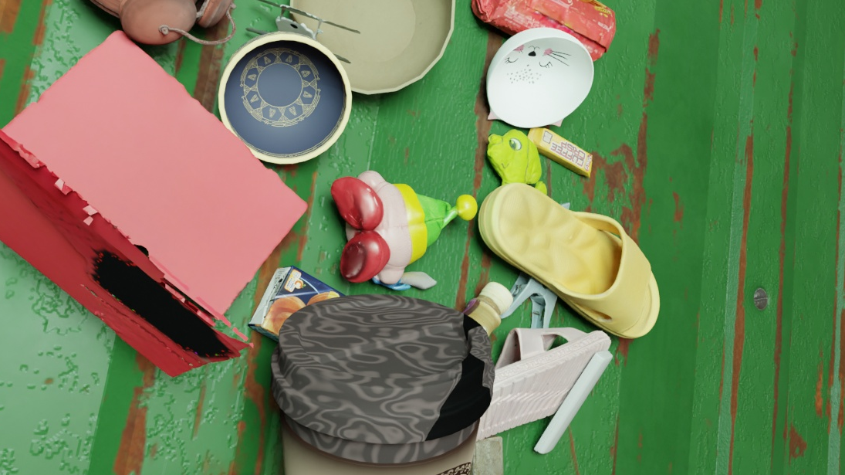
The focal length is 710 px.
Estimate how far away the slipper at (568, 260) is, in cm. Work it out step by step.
Opposite edges: (488, 193), (658, 314)
Actual span across the view ≈ 22.1 cm
Apparent span = sqrt((658 - 488)^2 + (314 - 193)^2) = 209 px
Distance = focal length * actual span / apparent span = 710 * 22.1 / 209 = 75.1 cm
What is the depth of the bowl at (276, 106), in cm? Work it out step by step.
Opposite edges: (217, 97), (351, 97)
Actual span across the view ≈ 11.9 cm
Apparent span = 351 - 217 = 134 px
Distance = focal length * actual span / apparent span = 710 * 11.9 / 134 = 63.1 cm
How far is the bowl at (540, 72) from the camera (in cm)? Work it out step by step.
Opposite edges: (486, 78), (593, 78)
Actual span across the view ≈ 11.6 cm
Apparent span = 593 - 486 = 107 px
Distance = focal length * actual span / apparent span = 710 * 11.6 / 107 = 77.0 cm
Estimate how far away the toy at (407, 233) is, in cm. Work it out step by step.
Opposite edges: (334, 202), (477, 203)
Actual span across the view ≈ 13.6 cm
Apparent span = sqrt((477 - 334)^2 + (203 - 202)^2) = 143 px
Distance = focal length * actual span / apparent span = 710 * 13.6 / 143 = 67.5 cm
